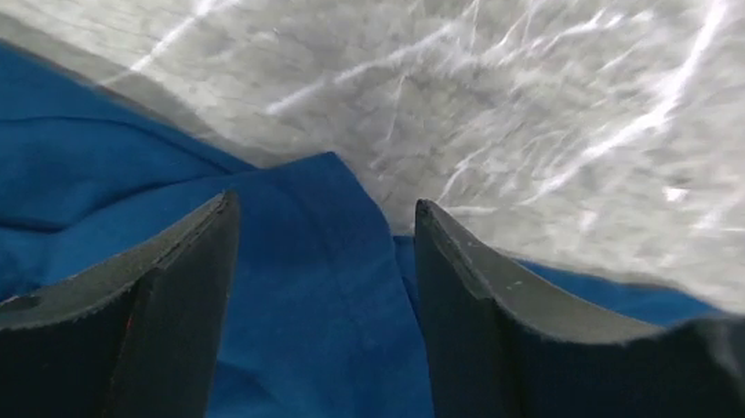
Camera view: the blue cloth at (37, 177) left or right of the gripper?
left

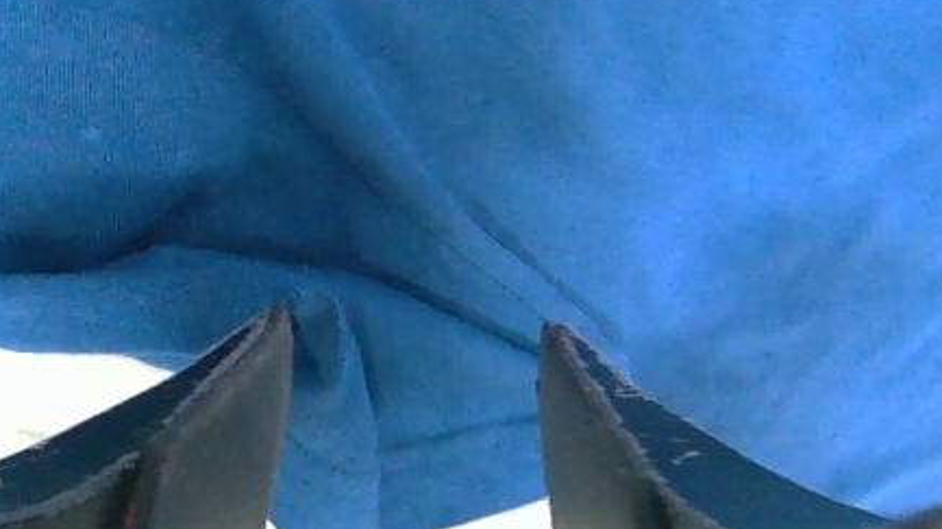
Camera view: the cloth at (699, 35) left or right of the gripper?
right

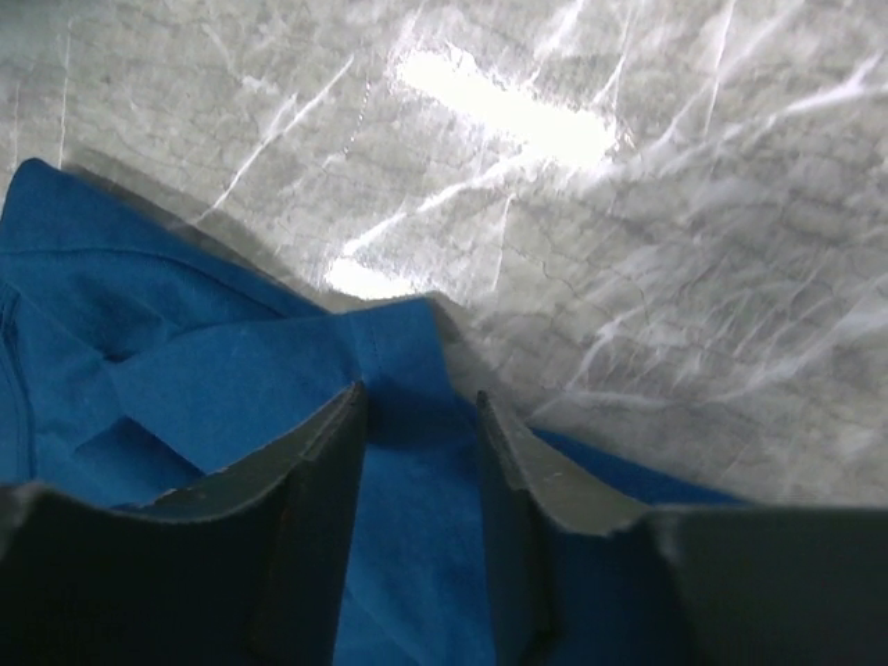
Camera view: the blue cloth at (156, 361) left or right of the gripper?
left

